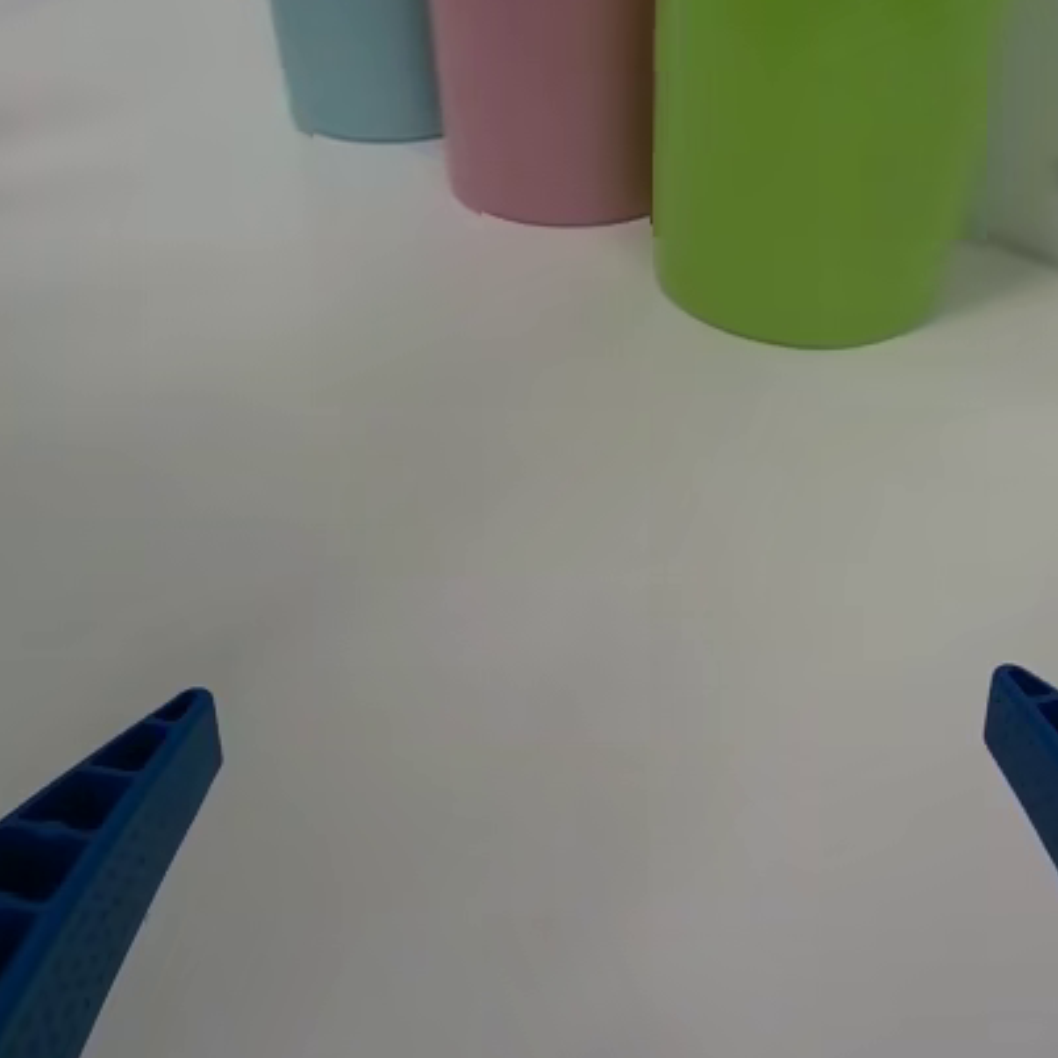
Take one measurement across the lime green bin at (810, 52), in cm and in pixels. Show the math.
True size ≈ 13.8 cm
Endpoints: (657, 52), (991, 54)
Apparent size = sqrt((991 - 657)^2 + (54 - 52)^2) = 334 px
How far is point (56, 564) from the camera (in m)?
0.36
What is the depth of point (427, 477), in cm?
40.1
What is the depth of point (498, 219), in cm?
57.6
